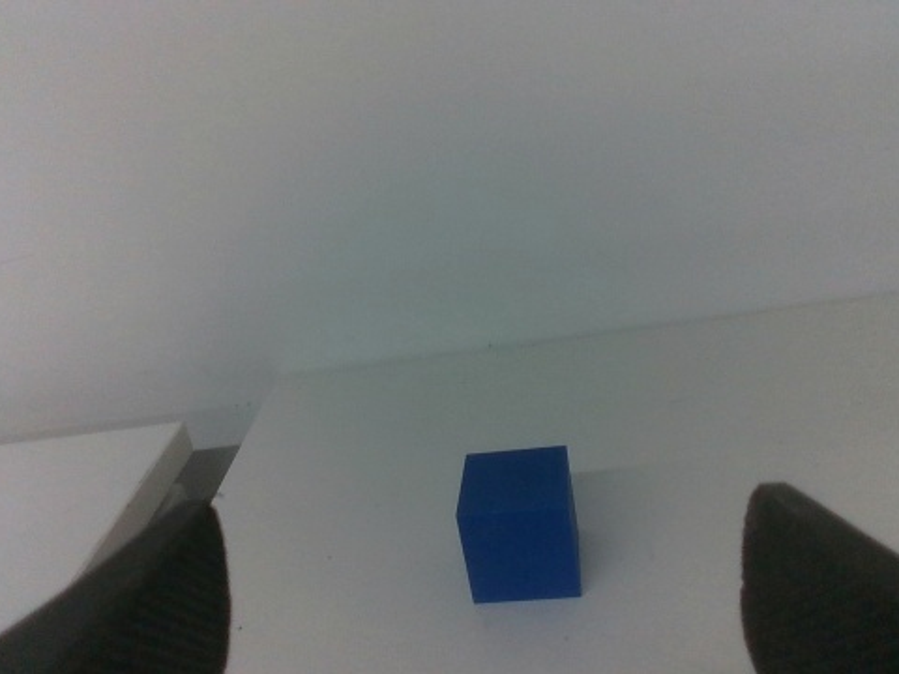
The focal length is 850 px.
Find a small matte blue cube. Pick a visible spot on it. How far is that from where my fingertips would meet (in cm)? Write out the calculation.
Where the fingertips would meet: at (484, 558), depth ≈ 11.9 cm
Small matte blue cube: at (517, 521), depth ≈ 37.1 cm
Forward = object depth - fingertip depth = 37.1 - 11.9 = 25.2 cm
Right of the fingertips ≈ 2.3 cm
Down from the fingertips ≈ 4.9 cm
Total distance = √(forward² + right² + down²) = √(25.2² + 2.3² + 4.9²) = 25.8 cm
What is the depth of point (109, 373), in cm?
67.5
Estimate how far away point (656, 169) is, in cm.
58.4
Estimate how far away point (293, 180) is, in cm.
59.9
